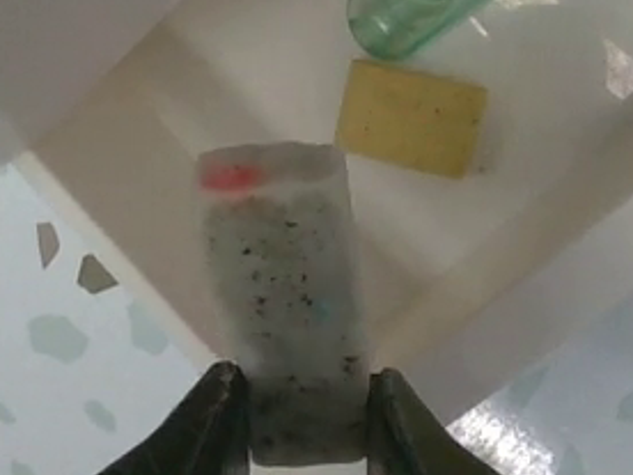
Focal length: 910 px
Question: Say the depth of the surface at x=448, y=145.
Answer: 8.4 in

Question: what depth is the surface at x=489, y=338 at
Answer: 6.5 in

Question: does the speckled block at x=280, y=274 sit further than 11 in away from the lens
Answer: no

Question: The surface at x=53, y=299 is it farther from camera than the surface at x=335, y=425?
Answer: yes

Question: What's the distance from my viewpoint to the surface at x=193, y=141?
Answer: 9.6 in

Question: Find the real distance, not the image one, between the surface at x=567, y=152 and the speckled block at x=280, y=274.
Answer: 4.9 in

